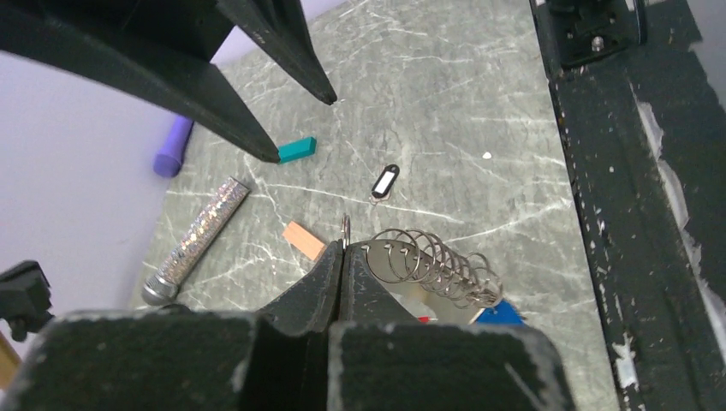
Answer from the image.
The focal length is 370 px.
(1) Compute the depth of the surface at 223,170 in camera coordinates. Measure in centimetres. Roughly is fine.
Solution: approximately 67 cm
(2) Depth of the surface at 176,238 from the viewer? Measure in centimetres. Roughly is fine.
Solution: approximately 66 cm
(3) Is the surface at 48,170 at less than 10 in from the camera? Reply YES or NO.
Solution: NO
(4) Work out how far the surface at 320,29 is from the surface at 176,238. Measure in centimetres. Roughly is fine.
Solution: approximately 47 cm
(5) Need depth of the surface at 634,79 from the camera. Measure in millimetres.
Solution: approximately 351 mm
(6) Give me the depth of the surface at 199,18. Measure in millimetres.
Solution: approximately 188 mm
